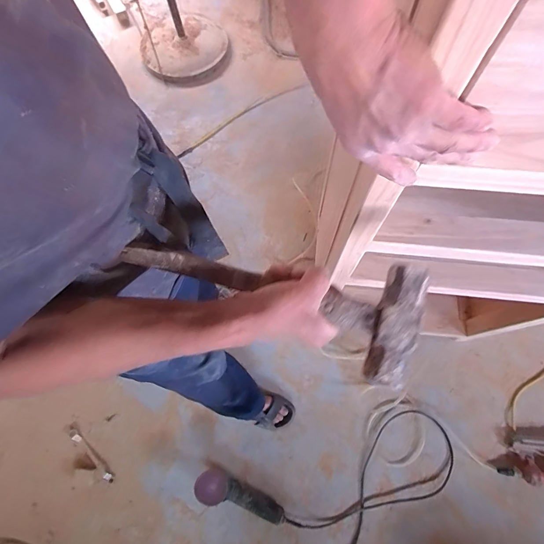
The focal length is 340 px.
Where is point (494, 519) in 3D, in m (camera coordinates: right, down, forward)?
(0.692, 0.769, 1.066)

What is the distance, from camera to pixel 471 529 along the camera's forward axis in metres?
1.076

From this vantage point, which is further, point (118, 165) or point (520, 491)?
point (520, 491)

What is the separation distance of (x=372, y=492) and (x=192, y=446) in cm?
60.0

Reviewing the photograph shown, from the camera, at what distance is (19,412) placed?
3.922 ft

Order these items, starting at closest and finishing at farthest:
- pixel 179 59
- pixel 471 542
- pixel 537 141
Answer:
pixel 537 141 < pixel 471 542 < pixel 179 59

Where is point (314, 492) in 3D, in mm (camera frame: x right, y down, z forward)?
(137, 705, 1095)

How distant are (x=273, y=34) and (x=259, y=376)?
1.663 m

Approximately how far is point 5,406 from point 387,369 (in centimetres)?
142.0

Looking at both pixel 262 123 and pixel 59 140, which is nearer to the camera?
pixel 59 140

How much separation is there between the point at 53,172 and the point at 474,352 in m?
1.397

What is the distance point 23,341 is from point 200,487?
92.4 cm

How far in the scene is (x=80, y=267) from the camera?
0.292m

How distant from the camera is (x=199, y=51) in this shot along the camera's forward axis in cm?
169.8

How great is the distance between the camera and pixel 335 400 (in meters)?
1.185

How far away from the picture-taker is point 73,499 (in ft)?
3.538

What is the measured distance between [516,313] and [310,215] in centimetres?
79.9

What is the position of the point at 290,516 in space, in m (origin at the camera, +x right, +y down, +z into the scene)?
(0.056, 0.753, 1.057)

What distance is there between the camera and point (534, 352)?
1.209 meters

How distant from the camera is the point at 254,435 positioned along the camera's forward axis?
117.7cm

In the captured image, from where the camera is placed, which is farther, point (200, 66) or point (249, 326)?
point (200, 66)

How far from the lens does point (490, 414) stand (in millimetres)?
1163

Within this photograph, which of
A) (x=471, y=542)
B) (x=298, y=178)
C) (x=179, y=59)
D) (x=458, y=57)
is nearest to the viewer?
(x=458, y=57)
